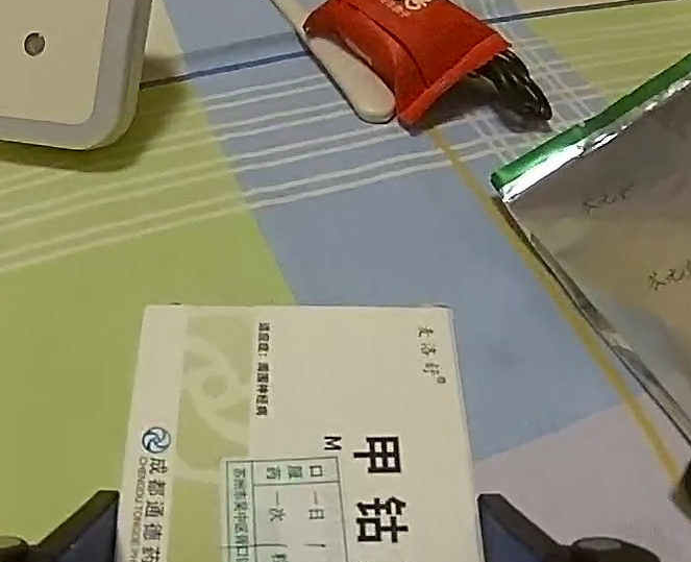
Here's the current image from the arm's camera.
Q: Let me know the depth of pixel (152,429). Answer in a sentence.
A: Pixel (152,429) appears at a camera distance of 14.6 centimetres.
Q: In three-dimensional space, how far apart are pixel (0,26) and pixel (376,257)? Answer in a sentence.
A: Pixel (0,26) and pixel (376,257) are 14.4 centimetres apart.
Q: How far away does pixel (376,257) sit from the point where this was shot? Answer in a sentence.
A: In camera coordinates, pixel (376,257) has a depth of 22.6 centimetres.
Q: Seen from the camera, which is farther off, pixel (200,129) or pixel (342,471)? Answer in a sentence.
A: Between pixel (342,471) and pixel (200,129), the one that lies farther from the camera is pixel (200,129).
